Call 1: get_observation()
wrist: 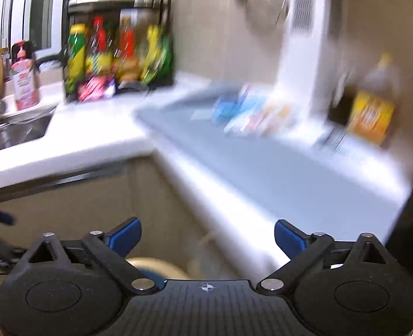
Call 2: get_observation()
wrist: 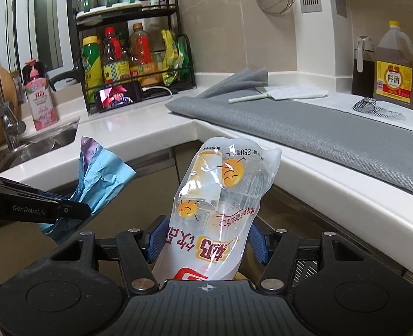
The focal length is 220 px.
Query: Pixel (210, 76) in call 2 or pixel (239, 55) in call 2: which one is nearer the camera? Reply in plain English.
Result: Looking at pixel (210, 76) in call 2 and pixel (239, 55) in call 2, the camera sits closer to pixel (239, 55) in call 2.
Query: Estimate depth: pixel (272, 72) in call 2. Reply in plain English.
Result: The distance between the camera and pixel (272, 72) in call 2 comes out to 59.5 centimeters.
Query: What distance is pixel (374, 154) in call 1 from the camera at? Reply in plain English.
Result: Pixel (374, 154) in call 1 lies at roughly 36.9 centimeters from the camera.
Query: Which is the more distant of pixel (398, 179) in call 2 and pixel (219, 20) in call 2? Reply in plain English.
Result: In terms of distance to the camera, between pixel (398, 179) in call 2 and pixel (219, 20) in call 2 the larger belongs to pixel (219, 20) in call 2.
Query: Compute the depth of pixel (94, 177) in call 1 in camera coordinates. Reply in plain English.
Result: Judging by eye, pixel (94, 177) in call 1 is 39.7 centimeters from the camera.
